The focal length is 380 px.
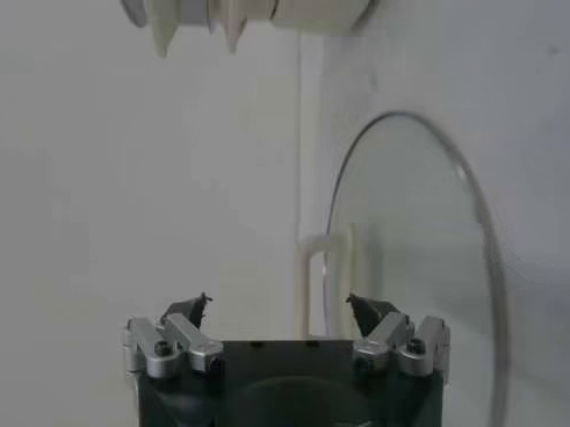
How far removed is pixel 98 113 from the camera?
1.969ft

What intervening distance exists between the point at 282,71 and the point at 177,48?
18.5 cm

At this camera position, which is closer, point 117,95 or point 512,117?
point 512,117

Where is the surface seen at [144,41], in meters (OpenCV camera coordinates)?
(-0.235, -0.288, 0.621)

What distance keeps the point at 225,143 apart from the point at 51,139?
279mm

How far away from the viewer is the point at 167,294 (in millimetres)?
628

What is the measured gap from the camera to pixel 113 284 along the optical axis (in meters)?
0.606

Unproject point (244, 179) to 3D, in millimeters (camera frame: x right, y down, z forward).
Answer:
(-72, -59, 660)

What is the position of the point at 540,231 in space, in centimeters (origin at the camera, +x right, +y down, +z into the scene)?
(10.3, 0.7, 16.2)

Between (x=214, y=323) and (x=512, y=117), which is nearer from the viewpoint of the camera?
(x=512, y=117)

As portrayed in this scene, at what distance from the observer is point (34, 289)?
57.5 centimetres

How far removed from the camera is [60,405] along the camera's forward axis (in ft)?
1.920

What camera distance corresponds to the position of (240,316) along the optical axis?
0.660 m

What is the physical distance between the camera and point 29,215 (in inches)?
22.58

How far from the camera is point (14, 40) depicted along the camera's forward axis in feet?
1.868

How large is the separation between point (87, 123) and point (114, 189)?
0.115 m

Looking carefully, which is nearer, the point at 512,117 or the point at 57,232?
the point at 512,117

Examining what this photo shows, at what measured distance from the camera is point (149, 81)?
62.2 cm

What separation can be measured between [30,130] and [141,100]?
0.585 ft

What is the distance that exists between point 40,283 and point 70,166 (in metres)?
0.193

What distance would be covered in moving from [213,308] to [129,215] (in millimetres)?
210
